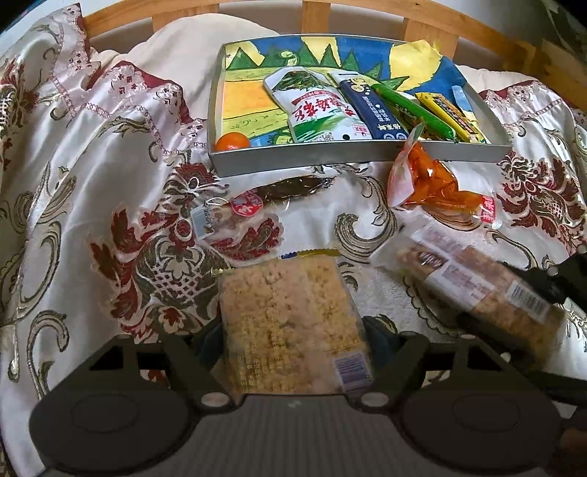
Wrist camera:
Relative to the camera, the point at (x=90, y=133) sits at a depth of 7.9 inches.
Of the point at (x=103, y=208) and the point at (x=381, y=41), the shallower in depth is the point at (x=103, y=208).
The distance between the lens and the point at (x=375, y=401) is 2.3 inches.
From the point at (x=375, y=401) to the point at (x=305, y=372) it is 2.5 inches.
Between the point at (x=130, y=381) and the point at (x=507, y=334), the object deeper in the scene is the point at (x=507, y=334).
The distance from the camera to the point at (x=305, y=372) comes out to 4.6 inches.
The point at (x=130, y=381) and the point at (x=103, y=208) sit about 6.5 inches from each other.
